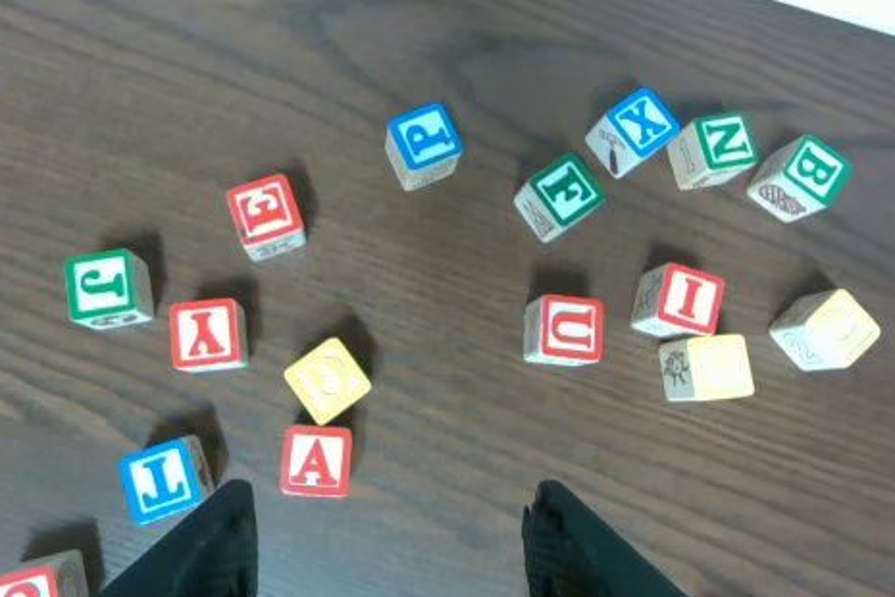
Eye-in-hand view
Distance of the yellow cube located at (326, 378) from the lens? 28.8 centimeters.
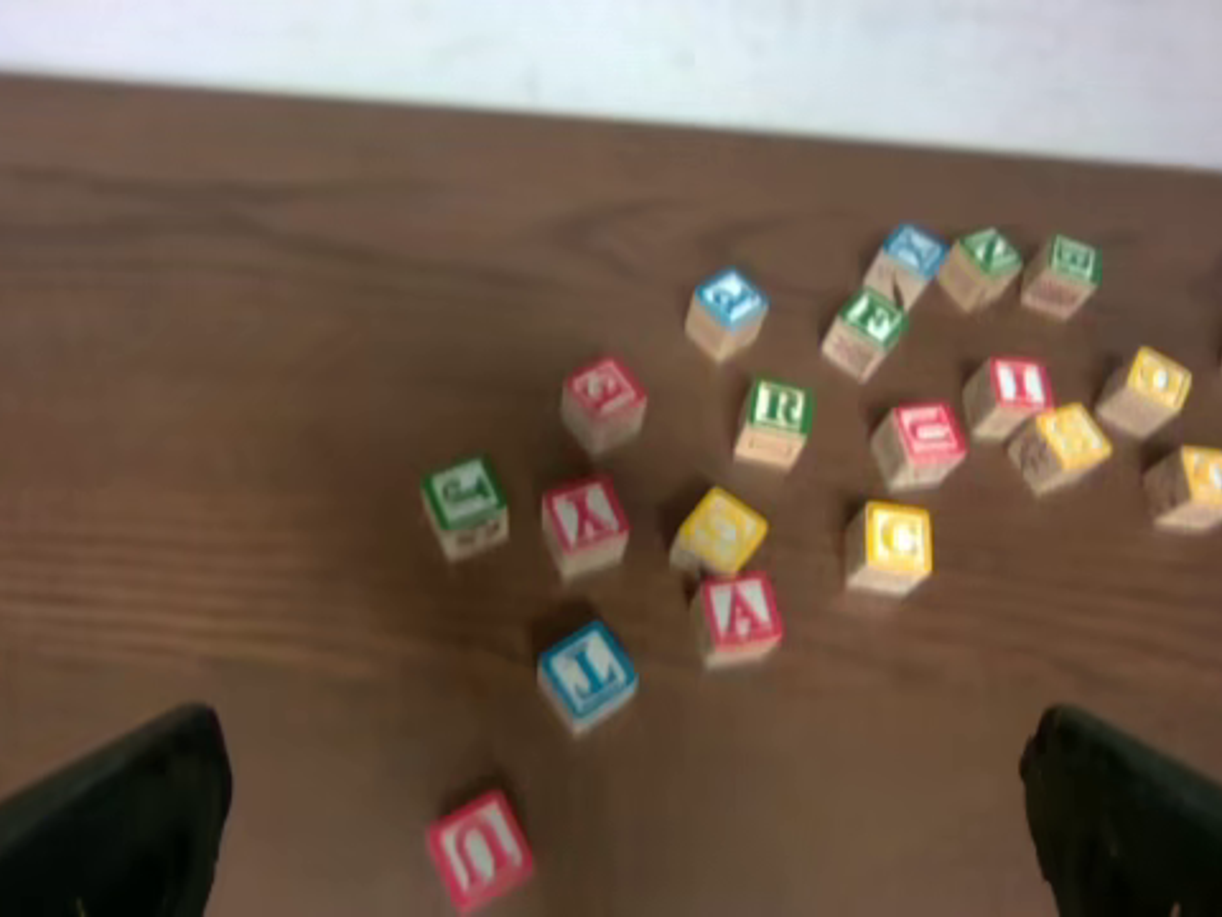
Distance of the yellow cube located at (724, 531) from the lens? 36.3 centimeters.
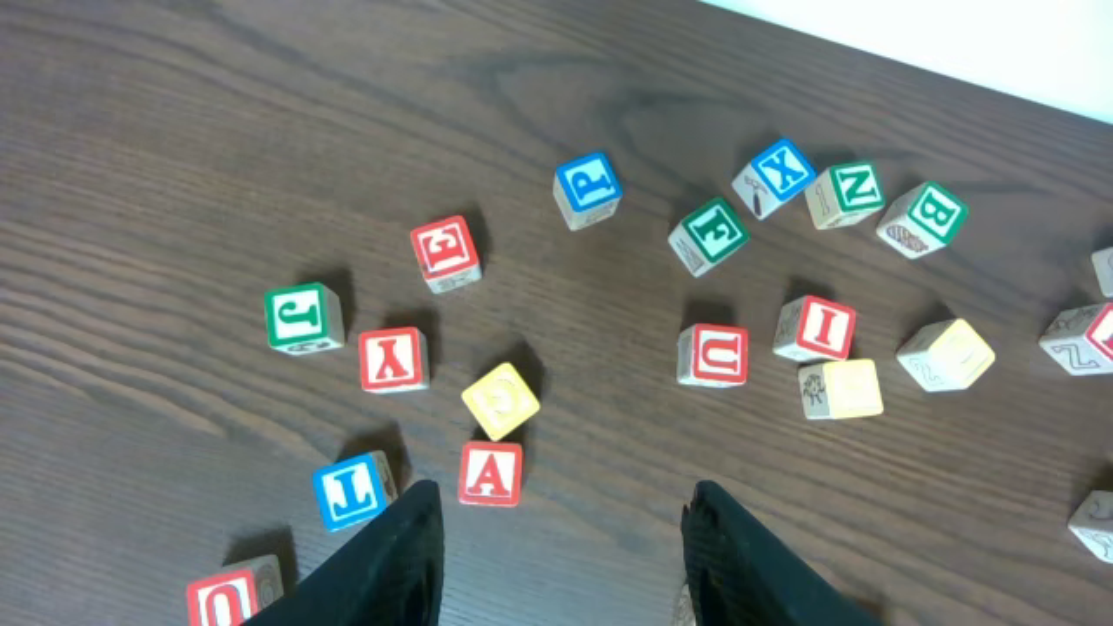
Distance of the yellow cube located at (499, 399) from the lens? 28.8 centimeters.
